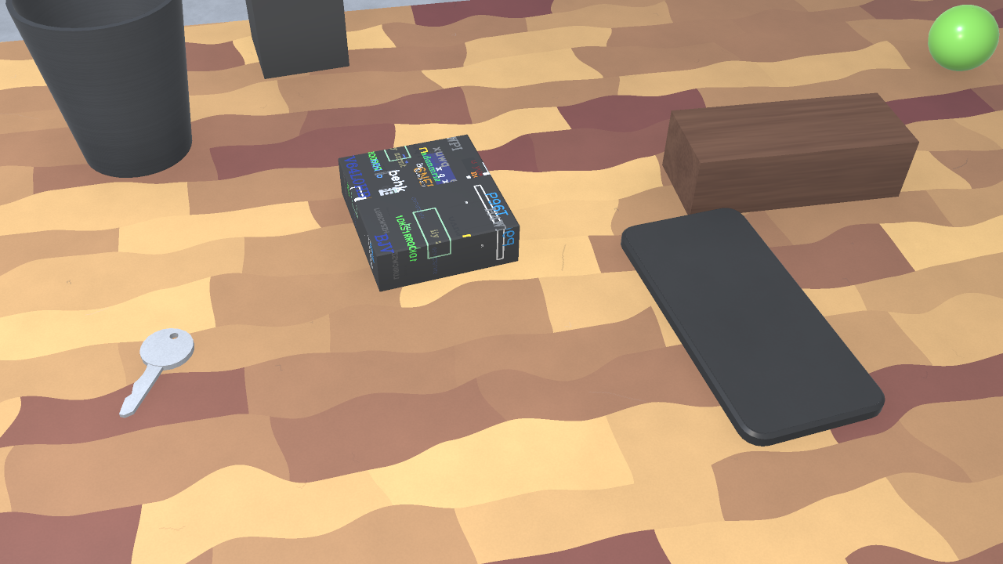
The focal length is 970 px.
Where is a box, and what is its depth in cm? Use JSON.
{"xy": [428, 211], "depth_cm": 49.4}
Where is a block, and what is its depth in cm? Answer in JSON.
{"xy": [787, 153], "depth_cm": 51.6}
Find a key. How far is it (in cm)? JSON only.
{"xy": [157, 361], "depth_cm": 44.5}
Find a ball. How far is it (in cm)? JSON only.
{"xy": [963, 37], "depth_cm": 62.6}
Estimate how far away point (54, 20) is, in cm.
53.2
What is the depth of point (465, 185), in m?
0.510
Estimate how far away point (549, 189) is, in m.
0.550
